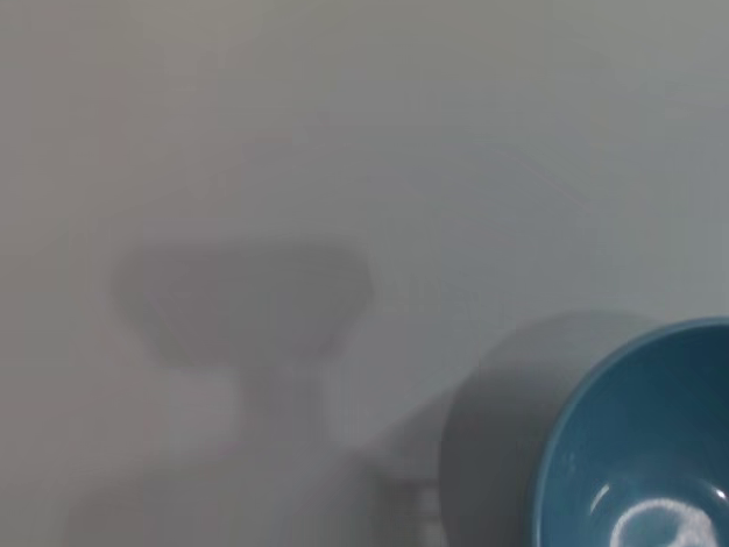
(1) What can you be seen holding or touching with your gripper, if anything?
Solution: Nothing that can be seen
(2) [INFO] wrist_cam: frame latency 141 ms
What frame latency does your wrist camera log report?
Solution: The log reports a frame latency of 141 ms.
(3) Along the viewing direction, how far away is the spot at x=93, y=295? Report lengths in metres.
Solution: 0.282 metres
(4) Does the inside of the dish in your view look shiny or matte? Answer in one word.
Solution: Shiny
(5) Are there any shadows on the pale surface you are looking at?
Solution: Yes, there are shadows on the surface.
